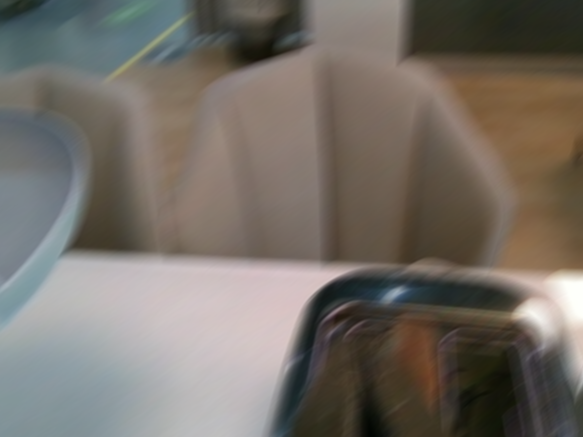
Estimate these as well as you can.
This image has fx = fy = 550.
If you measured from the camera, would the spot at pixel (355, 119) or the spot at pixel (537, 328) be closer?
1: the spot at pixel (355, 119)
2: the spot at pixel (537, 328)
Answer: 2
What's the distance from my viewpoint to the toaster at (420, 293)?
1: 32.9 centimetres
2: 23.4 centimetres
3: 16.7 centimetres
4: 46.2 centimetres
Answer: 1
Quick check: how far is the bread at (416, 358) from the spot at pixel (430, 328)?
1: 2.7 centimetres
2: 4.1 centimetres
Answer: 1
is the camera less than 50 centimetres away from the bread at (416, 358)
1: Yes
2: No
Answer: 1
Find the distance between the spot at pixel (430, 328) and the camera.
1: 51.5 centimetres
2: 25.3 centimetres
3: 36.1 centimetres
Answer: 2
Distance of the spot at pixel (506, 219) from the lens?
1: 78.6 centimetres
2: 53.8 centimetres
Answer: 1
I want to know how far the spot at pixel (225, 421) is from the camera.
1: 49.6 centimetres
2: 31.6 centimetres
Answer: 1
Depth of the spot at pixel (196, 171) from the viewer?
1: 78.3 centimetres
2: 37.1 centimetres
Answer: 1
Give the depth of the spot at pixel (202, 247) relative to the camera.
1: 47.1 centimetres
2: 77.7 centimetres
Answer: 2
